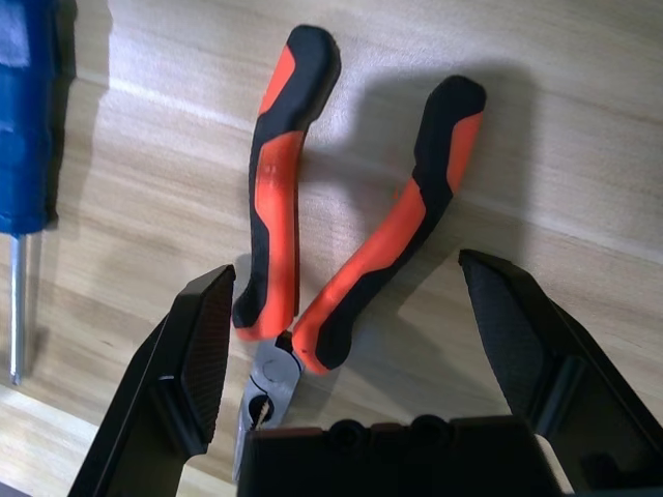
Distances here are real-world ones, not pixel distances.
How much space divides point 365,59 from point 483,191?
56mm

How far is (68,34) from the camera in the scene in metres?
0.14

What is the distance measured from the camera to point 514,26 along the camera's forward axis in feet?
0.39

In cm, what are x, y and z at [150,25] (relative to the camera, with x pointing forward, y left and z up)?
(13.9, 6.0, 7.7)

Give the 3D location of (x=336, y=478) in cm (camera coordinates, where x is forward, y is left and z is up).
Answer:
(6.0, -0.2, -3.4)

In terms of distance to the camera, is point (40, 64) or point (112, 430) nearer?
point (112, 430)

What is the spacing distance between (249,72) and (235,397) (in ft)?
0.41

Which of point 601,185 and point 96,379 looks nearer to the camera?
point 601,185

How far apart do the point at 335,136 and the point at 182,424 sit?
0.10m

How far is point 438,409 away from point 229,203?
0.11 metres

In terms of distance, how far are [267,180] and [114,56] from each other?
2.98 inches

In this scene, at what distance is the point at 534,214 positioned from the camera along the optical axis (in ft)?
0.42

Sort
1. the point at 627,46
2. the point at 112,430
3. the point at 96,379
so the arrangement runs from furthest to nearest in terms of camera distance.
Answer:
1. the point at 96,379
2. the point at 627,46
3. the point at 112,430

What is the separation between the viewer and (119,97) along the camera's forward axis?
0.479 feet

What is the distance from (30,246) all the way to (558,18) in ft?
0.67

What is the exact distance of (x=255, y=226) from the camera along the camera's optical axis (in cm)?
13.2

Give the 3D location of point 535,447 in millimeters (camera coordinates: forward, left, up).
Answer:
(62, -32, -31)

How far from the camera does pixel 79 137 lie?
152 mm

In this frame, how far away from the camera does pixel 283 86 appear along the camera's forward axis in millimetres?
126

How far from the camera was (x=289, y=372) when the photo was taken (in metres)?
0.14

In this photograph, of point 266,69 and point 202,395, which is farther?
point 266,69

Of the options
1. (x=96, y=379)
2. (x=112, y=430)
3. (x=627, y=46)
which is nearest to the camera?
(x=112, y=430)

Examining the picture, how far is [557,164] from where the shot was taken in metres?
0.12
